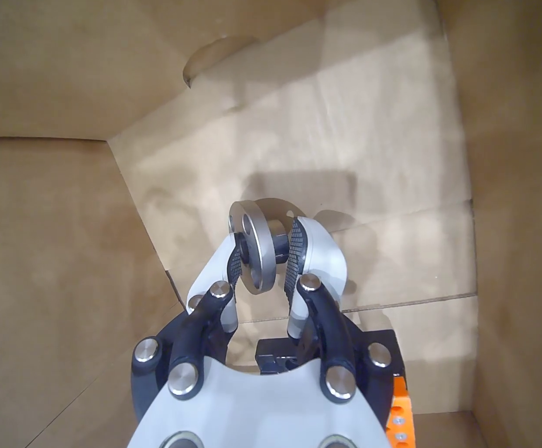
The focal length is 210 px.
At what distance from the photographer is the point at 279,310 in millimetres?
179

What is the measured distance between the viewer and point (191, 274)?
0.186 metres

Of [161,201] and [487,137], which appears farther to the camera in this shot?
[161,201]

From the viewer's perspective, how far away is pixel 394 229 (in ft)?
0.450

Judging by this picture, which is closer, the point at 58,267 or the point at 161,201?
the point at 58,267

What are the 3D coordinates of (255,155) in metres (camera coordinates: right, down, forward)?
(-0.010, -0.044, 0.143)

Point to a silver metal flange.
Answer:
(255, 254)

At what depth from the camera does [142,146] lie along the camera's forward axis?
6.27 inches

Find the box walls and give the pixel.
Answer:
(54, 231)

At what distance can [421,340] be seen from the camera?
153 mm

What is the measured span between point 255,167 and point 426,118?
104mm

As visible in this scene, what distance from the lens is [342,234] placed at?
146 mm

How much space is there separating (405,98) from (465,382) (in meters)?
0.209

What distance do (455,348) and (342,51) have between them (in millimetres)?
211

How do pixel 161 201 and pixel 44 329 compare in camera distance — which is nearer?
pixel 44 329

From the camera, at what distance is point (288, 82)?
0.125 m

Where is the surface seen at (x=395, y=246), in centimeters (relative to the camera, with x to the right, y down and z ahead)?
(8.2, 1.6, 14.0)

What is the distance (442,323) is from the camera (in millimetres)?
146

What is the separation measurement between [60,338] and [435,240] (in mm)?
232

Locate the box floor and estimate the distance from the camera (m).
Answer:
(294, 135), 0.134 m
